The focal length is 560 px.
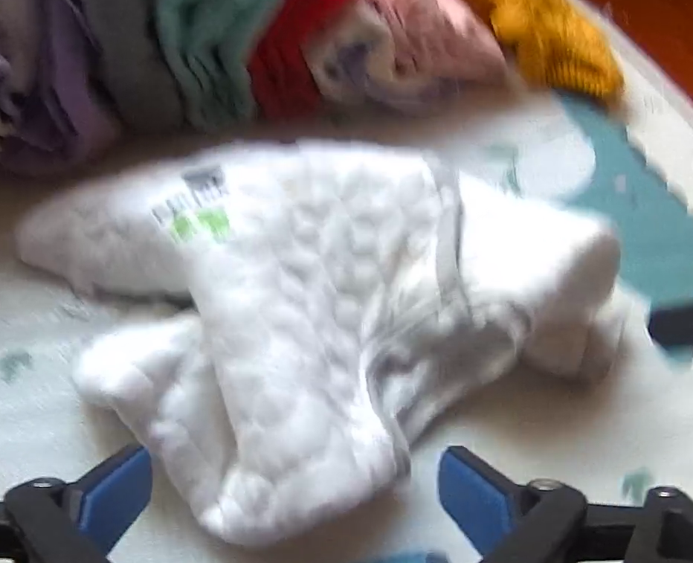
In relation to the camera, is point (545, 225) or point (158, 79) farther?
point (158, 79)

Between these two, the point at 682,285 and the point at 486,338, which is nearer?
the point at 486,338

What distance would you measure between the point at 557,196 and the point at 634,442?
0.217m

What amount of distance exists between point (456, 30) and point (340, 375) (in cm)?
35.0

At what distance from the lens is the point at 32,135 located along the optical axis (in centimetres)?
39.1

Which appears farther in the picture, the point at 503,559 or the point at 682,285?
the point at 682,285

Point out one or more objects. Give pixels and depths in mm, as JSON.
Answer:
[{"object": "white quilted garment", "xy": [329, 323], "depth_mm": 299}]

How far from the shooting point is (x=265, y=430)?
24.0 cm

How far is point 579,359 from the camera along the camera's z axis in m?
0.327

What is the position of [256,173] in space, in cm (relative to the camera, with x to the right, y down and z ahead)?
(-5.4, -6.6, 33.1)

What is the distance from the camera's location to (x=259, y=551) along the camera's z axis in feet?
0.847

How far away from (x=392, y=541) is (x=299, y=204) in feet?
0.644

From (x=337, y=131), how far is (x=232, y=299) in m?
0.252

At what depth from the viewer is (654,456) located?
0.304 metres

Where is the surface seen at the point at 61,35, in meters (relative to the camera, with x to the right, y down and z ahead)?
(-0.210, -0.193, 0.352)

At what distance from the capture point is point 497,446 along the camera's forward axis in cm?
30.4

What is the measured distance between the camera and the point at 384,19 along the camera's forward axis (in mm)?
437

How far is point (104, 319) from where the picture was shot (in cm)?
33.7
